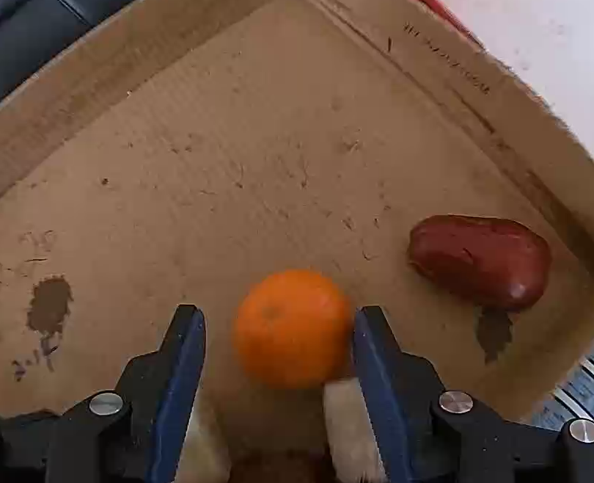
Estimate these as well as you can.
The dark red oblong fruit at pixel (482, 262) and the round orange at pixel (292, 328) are 0.059 meters apart.
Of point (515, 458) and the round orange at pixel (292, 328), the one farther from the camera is the round orange at pixel (292, 328).
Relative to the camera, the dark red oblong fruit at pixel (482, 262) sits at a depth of 0.127 meters.
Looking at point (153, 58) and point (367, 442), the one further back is point (153, 58).
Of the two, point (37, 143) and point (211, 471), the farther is point (37, 143).
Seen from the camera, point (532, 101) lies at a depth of 0.125 meters.
